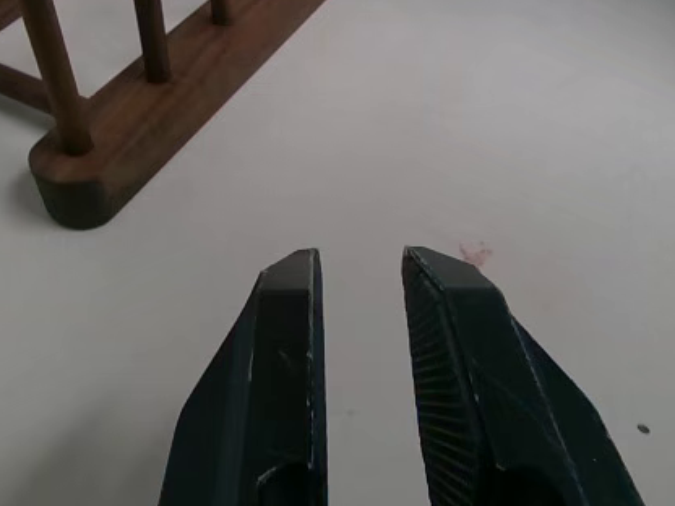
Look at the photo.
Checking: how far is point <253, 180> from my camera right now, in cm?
The depth is 19.5 centimeters.
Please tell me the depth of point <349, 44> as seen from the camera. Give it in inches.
Maybe 9.5 inches.
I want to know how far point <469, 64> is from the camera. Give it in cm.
23.6 centimeters, roughly.
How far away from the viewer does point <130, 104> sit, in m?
0.187 meters or so.
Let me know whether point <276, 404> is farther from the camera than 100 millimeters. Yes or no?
no
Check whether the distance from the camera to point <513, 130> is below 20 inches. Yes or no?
yes
